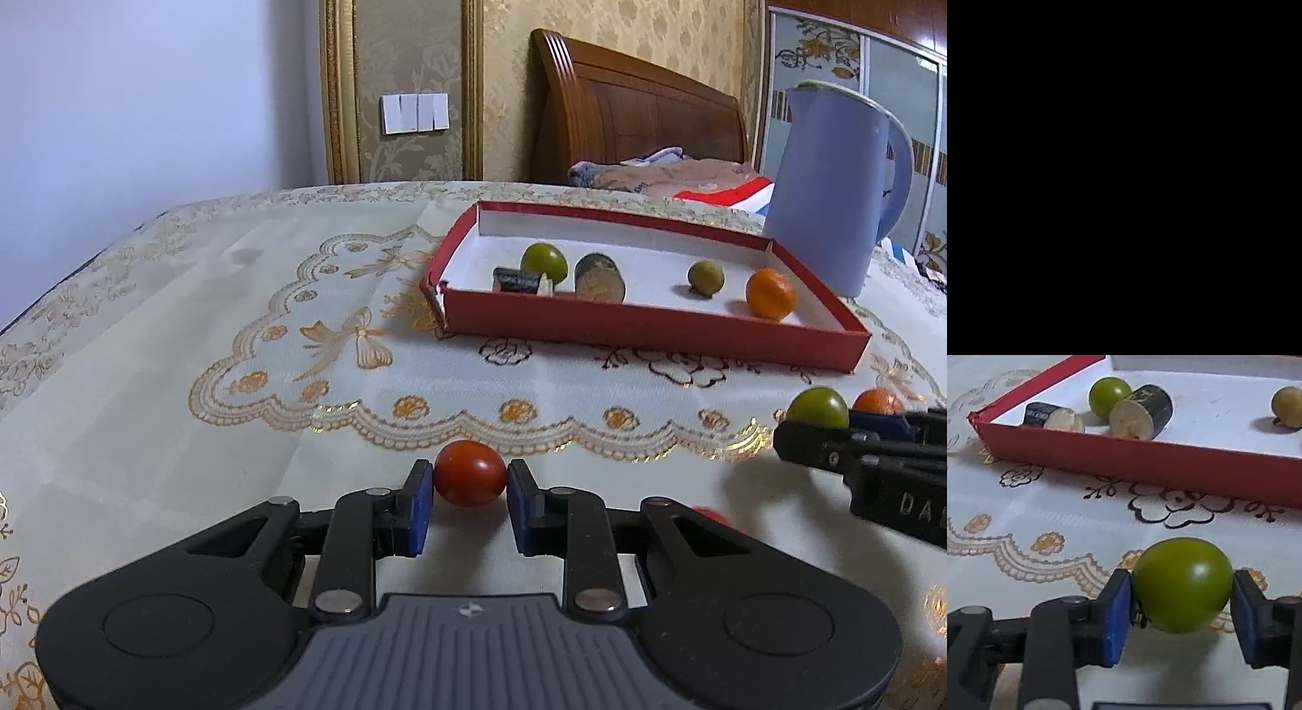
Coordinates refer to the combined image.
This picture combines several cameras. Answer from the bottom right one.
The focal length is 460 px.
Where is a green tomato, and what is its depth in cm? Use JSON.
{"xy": [1182, 583], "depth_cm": 13.2}
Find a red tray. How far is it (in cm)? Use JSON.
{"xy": [1225, 478], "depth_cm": 24.8}
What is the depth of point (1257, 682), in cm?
15.5
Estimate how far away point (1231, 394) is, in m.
0.38
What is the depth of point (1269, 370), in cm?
40.3
